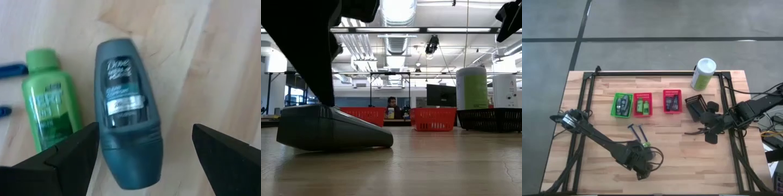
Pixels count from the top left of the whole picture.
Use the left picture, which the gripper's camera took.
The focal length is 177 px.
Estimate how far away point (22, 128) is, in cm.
15.3
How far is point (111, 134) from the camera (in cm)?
11.5
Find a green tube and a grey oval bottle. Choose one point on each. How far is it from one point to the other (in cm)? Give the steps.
Green tube: at (49, 103), depth ≈ 12.7 cm
Grey oval bottle: at (128, 109), depth ≈ 11.6 cm
Gap in the image plane ≈ 5.8 cm
Depth gap = 12.7 − 11.6 = 1.1 cm
Straight-line distance = √(gap in the image plane² + depth gap²) = √(5.8² + 1.1²) = 5.9 cm
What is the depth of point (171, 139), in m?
0.156
